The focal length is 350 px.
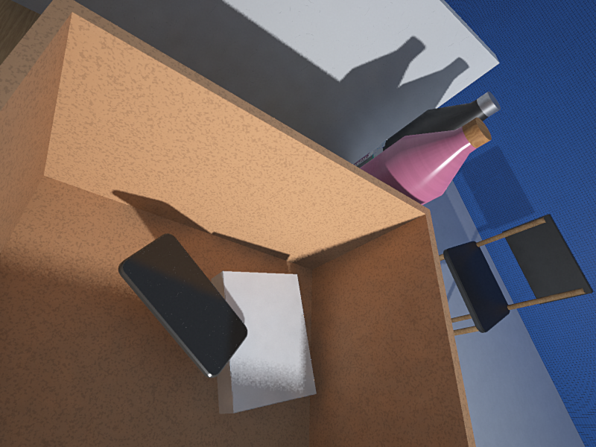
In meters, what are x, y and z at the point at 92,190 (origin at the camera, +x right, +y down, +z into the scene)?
(-0.238, -0.038, 0.399)

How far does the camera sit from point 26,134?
0.798 feet

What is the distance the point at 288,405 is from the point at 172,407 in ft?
0.49

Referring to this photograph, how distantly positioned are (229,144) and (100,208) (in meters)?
0.19

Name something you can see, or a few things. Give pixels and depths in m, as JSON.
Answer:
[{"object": "phone", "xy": [185, 303], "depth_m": 0.360}, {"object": "box", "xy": [267, 343], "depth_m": 0.420}]

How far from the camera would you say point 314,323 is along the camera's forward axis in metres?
0.51

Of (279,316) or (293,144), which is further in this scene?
(279,316)

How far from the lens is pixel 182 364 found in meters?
0.39

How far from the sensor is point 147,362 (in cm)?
36.6

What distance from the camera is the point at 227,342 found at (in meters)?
0.38

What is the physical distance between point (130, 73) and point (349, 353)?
1.250 feet

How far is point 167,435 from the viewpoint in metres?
0.35

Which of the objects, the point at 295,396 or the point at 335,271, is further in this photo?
the point at 335,271

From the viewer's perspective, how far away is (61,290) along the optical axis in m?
0.35

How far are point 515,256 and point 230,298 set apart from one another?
1.95 m

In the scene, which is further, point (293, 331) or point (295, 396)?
point (293, 331)

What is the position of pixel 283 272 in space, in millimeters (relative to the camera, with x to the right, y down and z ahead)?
(-22, 74, 526)

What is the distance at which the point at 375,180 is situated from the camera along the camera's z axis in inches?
14.76
